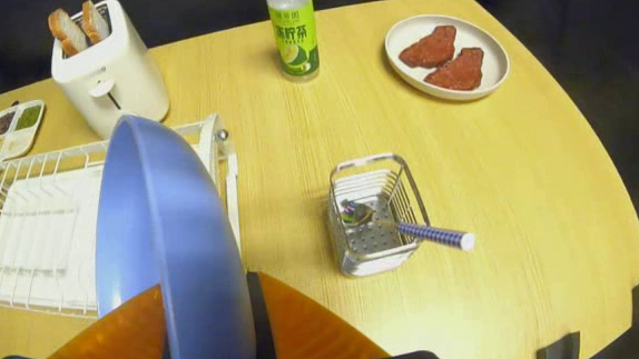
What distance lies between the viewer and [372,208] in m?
0.390

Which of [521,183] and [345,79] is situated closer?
[521,183]

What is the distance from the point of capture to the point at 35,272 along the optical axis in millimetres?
348

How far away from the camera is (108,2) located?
0.443 metres

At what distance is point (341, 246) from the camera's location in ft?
1.129

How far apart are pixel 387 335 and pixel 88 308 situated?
12.51 inches

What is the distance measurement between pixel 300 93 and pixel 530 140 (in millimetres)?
341

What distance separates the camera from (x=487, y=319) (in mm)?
319

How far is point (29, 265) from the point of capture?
1.152 ft

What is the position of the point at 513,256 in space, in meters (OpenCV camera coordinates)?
(0.221, 0.102, 0.356)

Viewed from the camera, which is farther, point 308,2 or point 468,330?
point 308,2

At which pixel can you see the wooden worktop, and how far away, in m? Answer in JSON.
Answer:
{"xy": [501, 185], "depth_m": 0.408}

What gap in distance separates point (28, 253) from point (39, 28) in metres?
0.528

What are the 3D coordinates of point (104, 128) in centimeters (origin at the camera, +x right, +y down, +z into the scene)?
(-29.5, -7.6, 43.6)

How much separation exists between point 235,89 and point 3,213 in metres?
0.425

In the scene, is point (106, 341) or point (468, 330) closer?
point (106, 341)

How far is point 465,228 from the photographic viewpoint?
380 mm

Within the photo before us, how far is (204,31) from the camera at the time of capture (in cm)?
67.1
